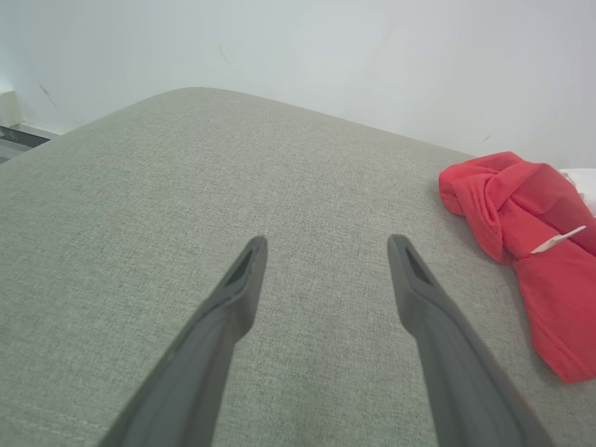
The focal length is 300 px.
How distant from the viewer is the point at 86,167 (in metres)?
0.275

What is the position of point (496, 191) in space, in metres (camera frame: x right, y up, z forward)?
(0.170, 0.028, 0.239)

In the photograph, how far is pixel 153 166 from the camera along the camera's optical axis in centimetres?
28.3

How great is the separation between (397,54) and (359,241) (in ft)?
1.646

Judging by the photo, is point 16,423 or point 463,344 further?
point 16,423

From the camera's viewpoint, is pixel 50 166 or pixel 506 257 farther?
pixel 50 166

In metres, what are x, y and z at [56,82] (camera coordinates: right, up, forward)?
(-0.574, 0.337, 0.745)

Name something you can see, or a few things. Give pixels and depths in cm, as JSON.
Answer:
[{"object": "garment", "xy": [578, 292], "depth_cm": 18.8}]

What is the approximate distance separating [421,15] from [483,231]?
498 millimetres

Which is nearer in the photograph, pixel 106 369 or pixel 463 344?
pixel 463 344

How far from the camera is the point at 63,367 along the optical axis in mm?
164

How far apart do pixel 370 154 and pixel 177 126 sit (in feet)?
0.747

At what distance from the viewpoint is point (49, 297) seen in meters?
0.185

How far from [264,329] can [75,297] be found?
116mm

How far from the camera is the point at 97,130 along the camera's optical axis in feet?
1.112

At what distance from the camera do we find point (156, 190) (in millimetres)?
257

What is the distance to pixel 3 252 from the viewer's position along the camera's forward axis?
20.2cm

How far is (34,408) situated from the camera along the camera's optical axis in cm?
15.4
